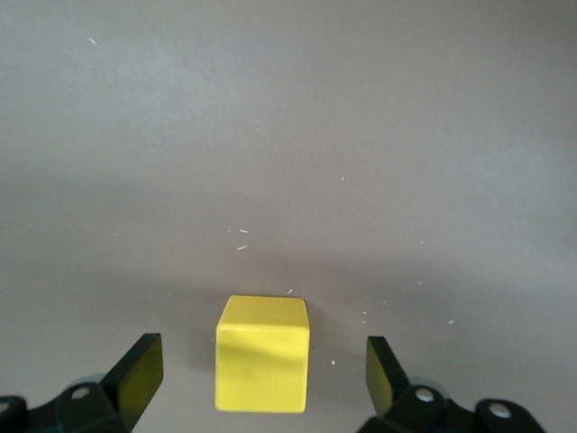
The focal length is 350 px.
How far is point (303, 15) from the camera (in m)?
0.213
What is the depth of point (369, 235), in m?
0.227
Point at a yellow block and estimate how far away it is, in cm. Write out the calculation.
Position in the image: (263, 331)
Opposite edges: (260, 412), (264, 297)
Size in the image = sqrt((264 - 260)**2 + (412 - 297)**2) = 115 px
Real size ~ 6.5 cm
Depth = focal length * real size / size in the image = 350 * 6.5 / 115 = 19.8 cm
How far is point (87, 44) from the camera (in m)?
0.214
